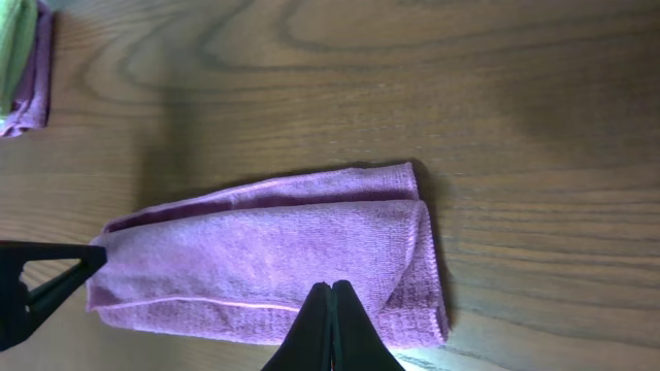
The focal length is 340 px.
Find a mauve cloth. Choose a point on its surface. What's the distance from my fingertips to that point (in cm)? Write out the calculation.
Where the fingertips would meet: pixel (326, 306), depth ≈ 9.5 cm
Mauve cloth: pixel (221, 257), depth ≈ 25.0 cm
Forward = object depth − fingertip depth = 25.0 − 9.5 = 15.5 cm
Right of the fingertips ≈ -7.9 cm
Down from the fingertips ≈ 2.0 cm
Distance = √(forward² + right² + down²) = √(15.5² + (-7.9)² + 2.0²) = 17.5 cm
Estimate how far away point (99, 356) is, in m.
0.351
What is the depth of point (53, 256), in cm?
24.0
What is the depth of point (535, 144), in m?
0.176
